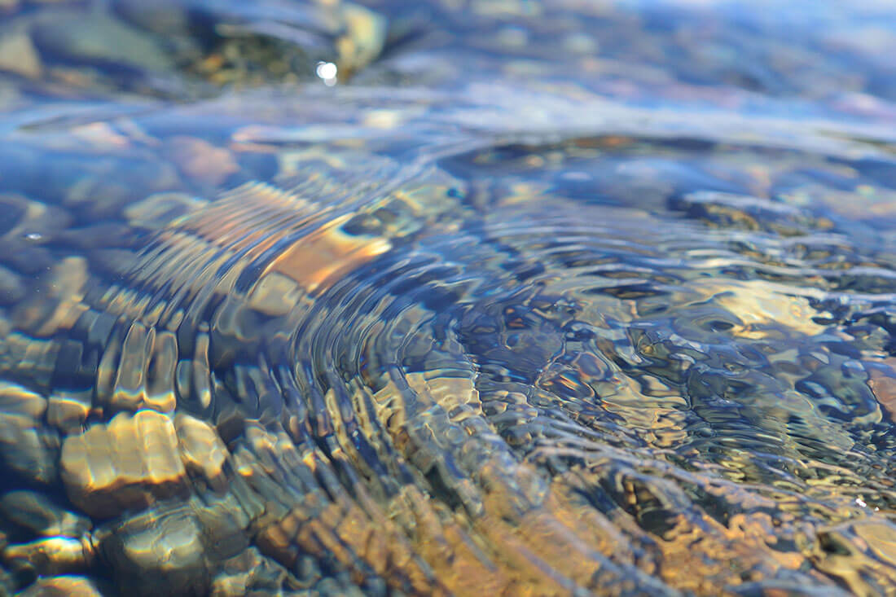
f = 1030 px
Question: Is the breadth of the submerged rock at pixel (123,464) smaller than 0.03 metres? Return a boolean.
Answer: False

